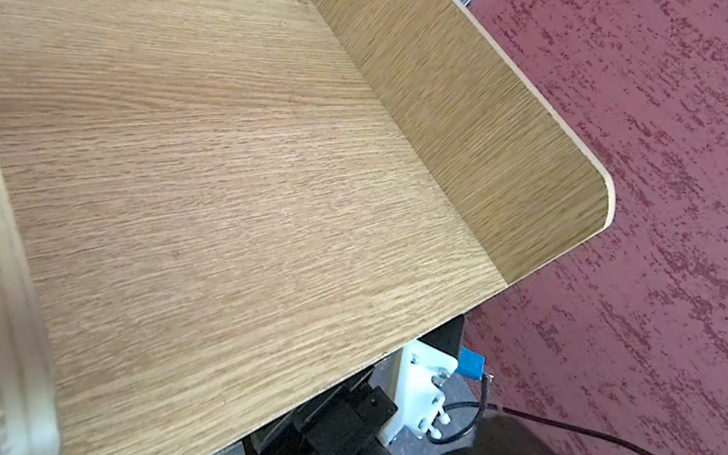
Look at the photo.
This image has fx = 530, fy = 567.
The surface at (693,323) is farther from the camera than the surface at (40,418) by 65.4 centimetres.
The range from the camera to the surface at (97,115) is 20.8 centimetres.
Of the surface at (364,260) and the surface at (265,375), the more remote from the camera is the surface at (364,260).
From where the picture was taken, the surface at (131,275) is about 18.5 centimetres away.
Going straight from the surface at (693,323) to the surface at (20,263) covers 77.2 centimetres.
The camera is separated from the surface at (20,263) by 8.4 centimetres.
